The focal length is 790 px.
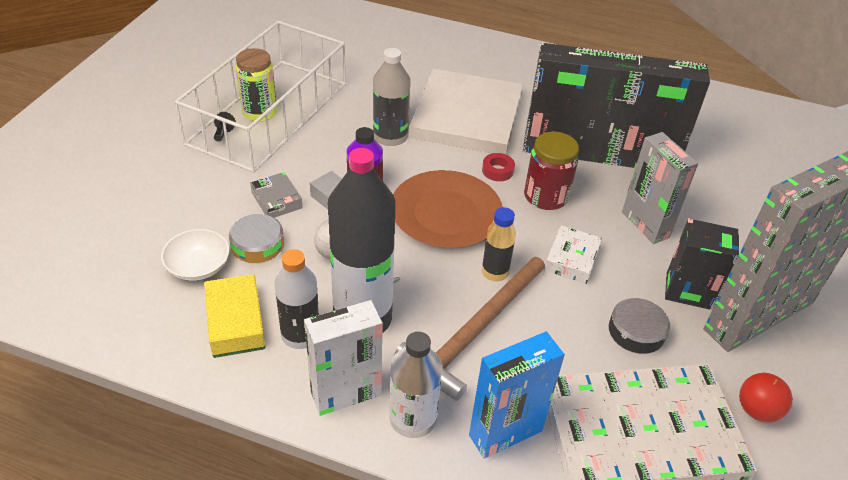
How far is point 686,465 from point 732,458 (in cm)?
6.4

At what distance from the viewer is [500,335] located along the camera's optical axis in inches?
46.48

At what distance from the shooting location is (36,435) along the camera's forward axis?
2.07 metres

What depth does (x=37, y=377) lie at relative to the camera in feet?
7.19

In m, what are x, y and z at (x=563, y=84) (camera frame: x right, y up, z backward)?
(0.241, 0.268, -1.370)

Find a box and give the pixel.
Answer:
(785, 254)

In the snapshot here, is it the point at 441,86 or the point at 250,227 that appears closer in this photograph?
the point at 250,227

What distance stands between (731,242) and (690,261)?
64 mm

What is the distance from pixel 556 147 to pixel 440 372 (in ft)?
1.63

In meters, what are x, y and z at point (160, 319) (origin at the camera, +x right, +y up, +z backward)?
(-0.389, -0.117, -1.170)

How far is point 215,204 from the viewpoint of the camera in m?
1.35

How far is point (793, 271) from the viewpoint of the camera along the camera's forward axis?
43.32 inches

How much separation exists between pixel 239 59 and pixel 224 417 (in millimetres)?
679

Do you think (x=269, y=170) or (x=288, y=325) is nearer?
(x=288, y=325)

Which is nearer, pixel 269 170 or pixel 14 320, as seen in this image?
pixel 14 320

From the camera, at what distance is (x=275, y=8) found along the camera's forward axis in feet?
5.93

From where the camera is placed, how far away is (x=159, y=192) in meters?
1.36

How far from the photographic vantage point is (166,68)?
162.2 cm
